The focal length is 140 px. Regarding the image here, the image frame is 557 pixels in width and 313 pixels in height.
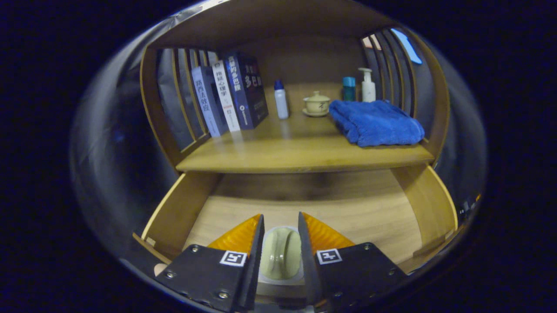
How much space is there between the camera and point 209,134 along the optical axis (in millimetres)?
374

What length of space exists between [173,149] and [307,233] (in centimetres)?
31.3

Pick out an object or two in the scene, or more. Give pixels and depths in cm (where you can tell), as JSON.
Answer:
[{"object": "teal bottle", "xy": [348, 88], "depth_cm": 32.7}, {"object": "pump bottle", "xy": [368, 85], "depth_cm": 30.6}, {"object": "countertop", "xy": [300, 154], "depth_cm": 22.4}, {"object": "folded blue towel", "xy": [374, 122], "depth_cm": 19.4}, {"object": "saucer", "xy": [316, 114], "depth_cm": 37.5}, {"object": "knobbed lid", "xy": [282, 254]}]

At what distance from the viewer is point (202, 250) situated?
0.201 ft

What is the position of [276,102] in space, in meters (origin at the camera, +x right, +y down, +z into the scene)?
(-0.016, -0.201, 0.383)

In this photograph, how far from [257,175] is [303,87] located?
14.47 inches

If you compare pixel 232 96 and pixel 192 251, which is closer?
pixel 192 251

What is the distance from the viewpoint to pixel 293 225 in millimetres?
237

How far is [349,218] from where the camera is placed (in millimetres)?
222

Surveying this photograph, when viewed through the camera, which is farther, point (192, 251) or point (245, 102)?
point (245, 102)

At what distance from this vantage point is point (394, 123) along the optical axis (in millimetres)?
186

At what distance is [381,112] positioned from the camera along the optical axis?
0.773ft

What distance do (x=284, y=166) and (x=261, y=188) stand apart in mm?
156

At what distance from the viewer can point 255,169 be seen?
21.3 centimetres

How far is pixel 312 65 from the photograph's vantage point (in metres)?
0.365

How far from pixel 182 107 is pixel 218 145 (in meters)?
0.151

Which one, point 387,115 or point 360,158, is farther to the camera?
point 387,115

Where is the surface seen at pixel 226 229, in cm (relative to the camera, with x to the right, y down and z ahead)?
(-11.3, 15.7, 24.5)
